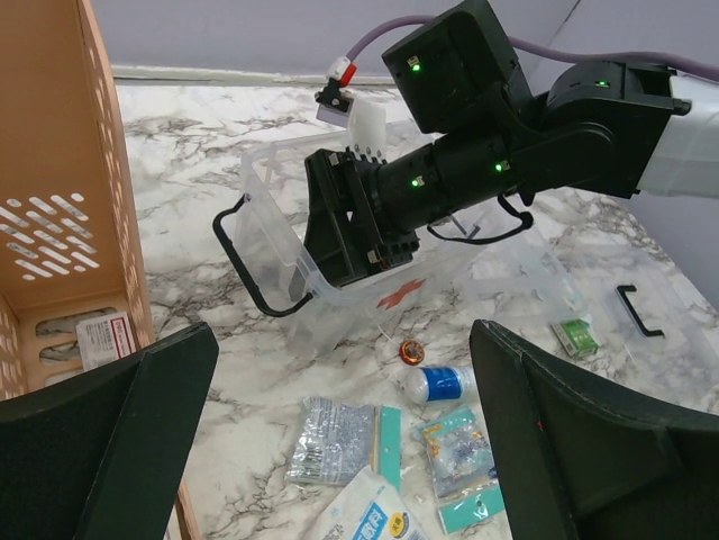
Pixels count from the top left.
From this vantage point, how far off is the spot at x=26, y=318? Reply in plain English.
Somewhere near 343 millimeters.

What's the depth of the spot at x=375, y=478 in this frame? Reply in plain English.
The depth is 359 millimeters.

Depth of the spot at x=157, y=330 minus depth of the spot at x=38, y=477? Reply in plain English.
It's 314 millimeters farther away.

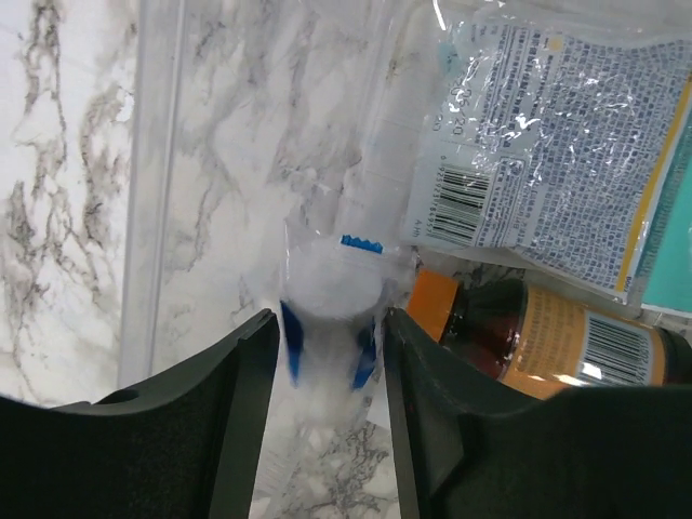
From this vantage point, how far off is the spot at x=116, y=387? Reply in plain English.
Somewhere near 273 millimeters.

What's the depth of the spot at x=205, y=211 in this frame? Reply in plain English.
The depth is 214 millimeters.

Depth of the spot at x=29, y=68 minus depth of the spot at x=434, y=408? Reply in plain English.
It's 141 millimeters farther away.

